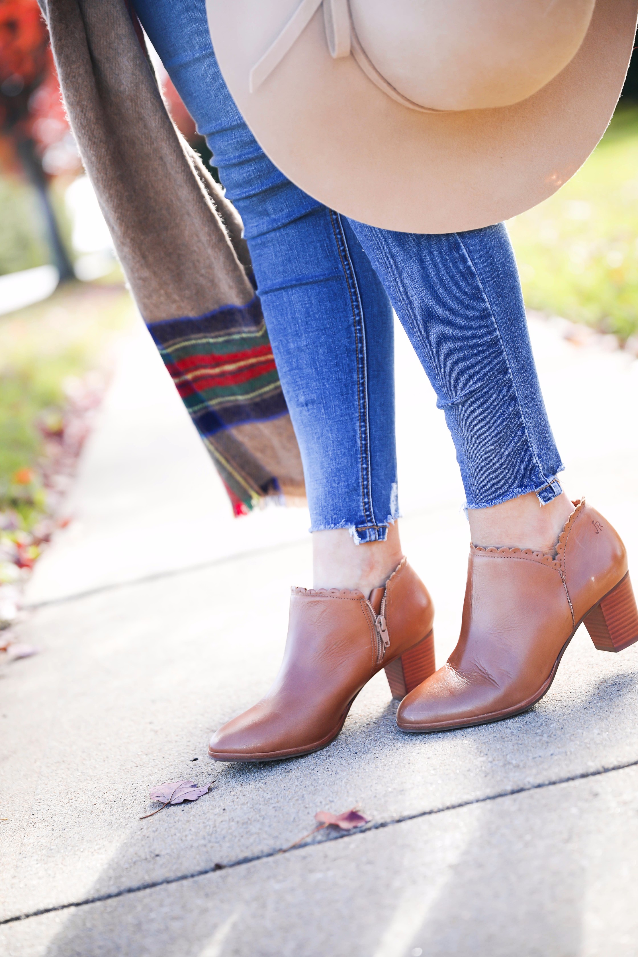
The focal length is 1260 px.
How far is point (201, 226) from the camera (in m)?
1.253
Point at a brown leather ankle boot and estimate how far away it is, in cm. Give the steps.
Pixel: (335, 665)
Opposite edges: (216, 759), (425, 587)
Apparent size = √((425 − 216)² + (759 − 587)²) = 271 px
Physical size ≈ 23.0 cm
Depth = focal length × physical size ÷ apparent size = 1260 × 23.0 ÷ 271 = 106.9 cm
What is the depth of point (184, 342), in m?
1.331
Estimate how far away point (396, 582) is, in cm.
110.1
